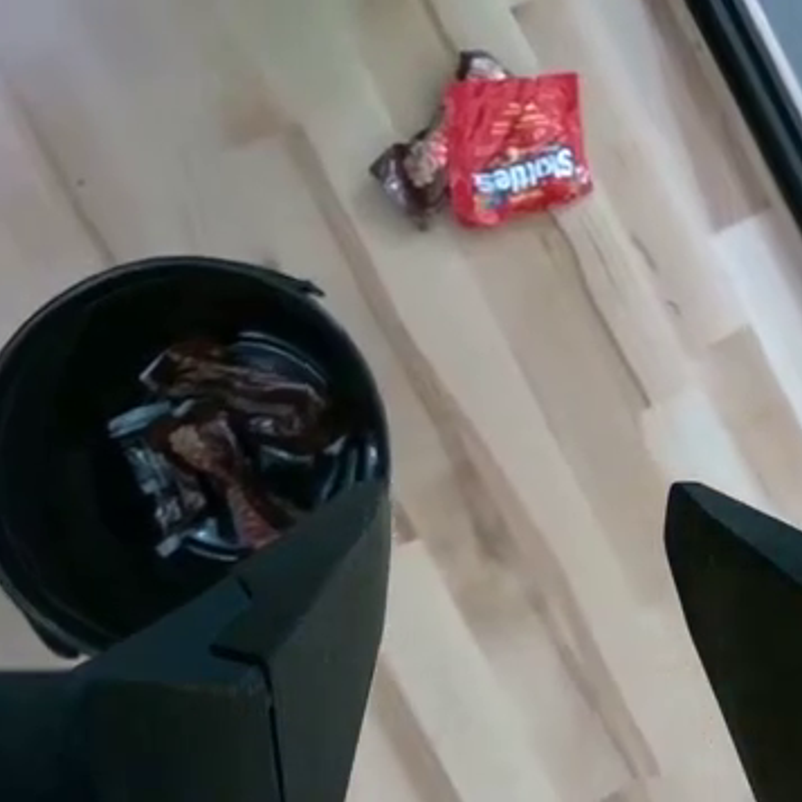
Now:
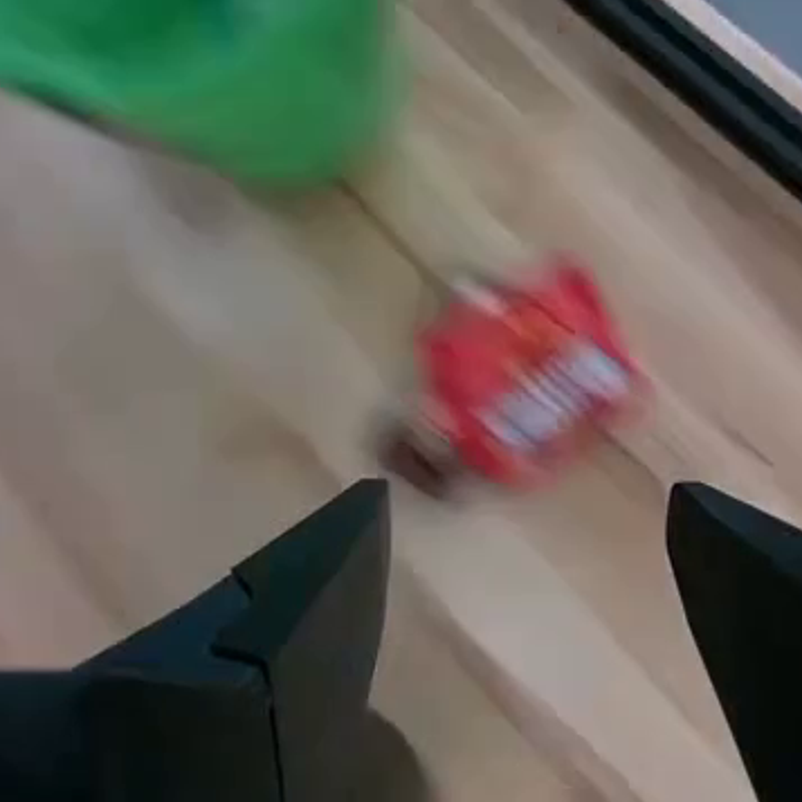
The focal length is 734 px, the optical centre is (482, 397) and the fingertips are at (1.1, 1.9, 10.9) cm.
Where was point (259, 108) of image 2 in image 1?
out of view
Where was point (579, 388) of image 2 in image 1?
[543, 171]
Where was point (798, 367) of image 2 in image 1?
[692, 212]
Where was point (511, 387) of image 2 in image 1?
[495, 152]
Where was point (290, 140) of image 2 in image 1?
out of view
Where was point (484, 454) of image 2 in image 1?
[461, 197]
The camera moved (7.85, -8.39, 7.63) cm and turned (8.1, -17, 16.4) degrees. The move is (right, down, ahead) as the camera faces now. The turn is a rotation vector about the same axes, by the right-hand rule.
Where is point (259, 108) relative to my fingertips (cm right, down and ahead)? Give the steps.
In image 1: out of view, so can't triangulate
Depth by eye ≈ 25.0 cm
Right of the camera = (x - centre x) · depth / focal length = (259 - 482) · 25.0 / 734 = -7.6 cm
Down from the camera = (y - centre y) · depth / focal length = (108 - 397) · 25.0 / 734 = -9.8 cm
From the fingertips = (right, down, depth) - fingertips = (-7.6, -9.8, 25.0) - (1.1, 1.9, 10.9) = (-8.7, -11.7, 14.1) cm
Would closing now pinch that exact spot? no
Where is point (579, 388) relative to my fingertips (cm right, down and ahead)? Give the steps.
In image 1: (543, 171)
Lens distortion: small
With the camera's turn undone = (543, 171) rotated by (-8.1, 17, -16.4) degrees = (710, 231)
Disparity in y = 231 - 388 = -157 px
Pixels from centre = 231 - 397 = -166 px
Depth = (focal length · move down - pixels from centre · move ahead) / disparity = (734 · (-8.39) - (-166) · 7.63) / (-157) = (-6158.26 - (-1266.58)) / (-157) = -4891.68 / (-157) = 31.2 cm
Right of the camera = (x - centre x) · depth / focal length = (579 - 482) · 31.2 / 734 = 4.1 cm
Down from the camera = (y - centre y) · depth / focal length = (388 - 397) · 31.2 / 734 = -0.4 cm
From the fingertips = (right, down, depth) - fingertips = (4.1, -0.4, 31.2) - (1.1, 1.9, 10.9) = (3.0, -2.3, 20.3) cm
Would closing now pinch that exact spot? no
